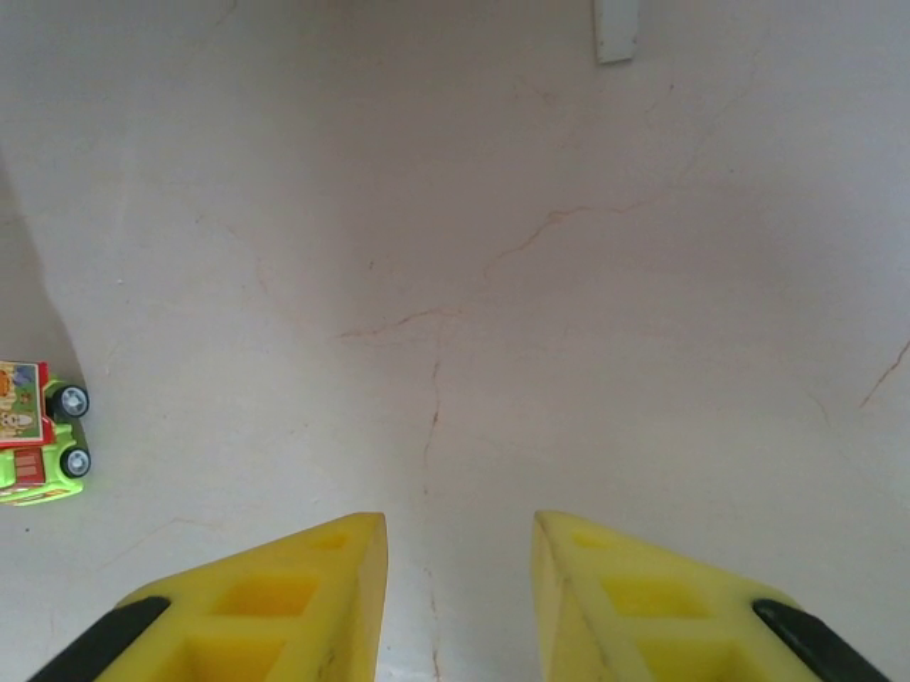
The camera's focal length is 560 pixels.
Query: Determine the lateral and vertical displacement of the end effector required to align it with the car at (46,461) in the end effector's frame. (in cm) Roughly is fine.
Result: The gripper should go 15 cm left and 5 cm down.
